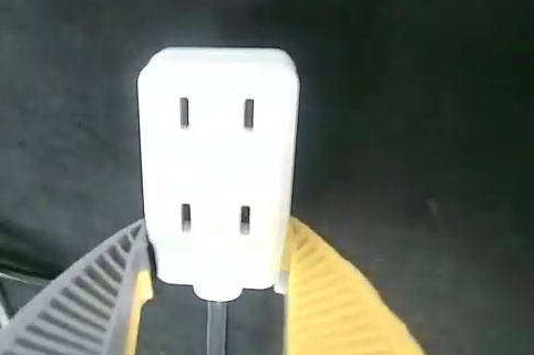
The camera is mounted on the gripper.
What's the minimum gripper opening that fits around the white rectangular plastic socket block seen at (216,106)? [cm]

3.2 centimeters.

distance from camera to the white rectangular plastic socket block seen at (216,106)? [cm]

10.1 centimeters.

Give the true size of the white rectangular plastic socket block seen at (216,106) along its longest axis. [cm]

5.7 centimeters.

